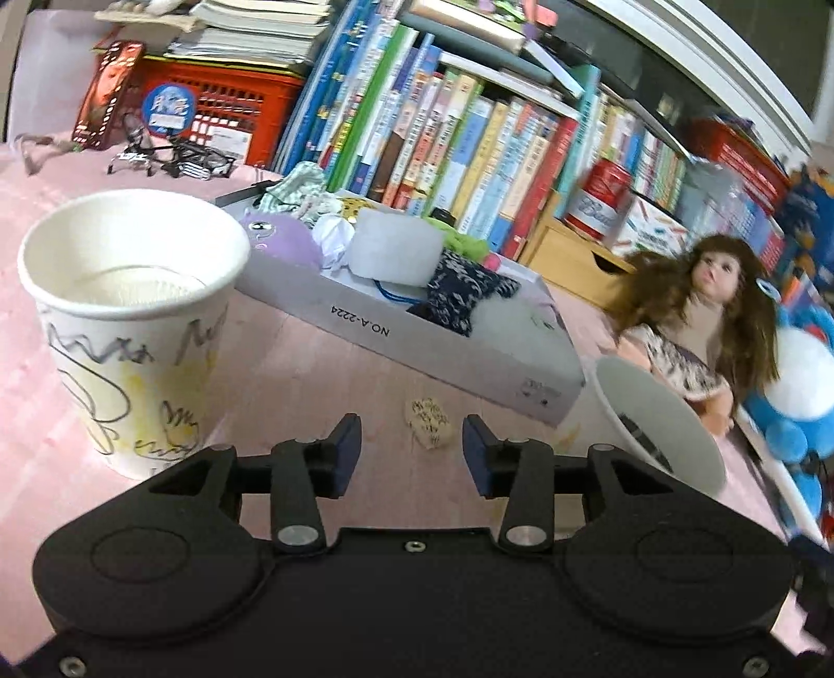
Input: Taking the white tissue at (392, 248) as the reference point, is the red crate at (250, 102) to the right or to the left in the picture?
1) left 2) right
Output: 1
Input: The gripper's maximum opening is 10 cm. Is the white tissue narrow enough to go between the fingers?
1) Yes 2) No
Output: 1
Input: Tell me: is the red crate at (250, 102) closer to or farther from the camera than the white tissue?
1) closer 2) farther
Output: 2
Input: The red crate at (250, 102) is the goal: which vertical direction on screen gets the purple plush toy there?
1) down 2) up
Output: 2
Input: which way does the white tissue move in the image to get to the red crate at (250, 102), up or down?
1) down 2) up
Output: 2
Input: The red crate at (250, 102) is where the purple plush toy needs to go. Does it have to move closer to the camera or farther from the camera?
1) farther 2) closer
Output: 1
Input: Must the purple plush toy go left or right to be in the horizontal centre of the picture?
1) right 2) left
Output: 1
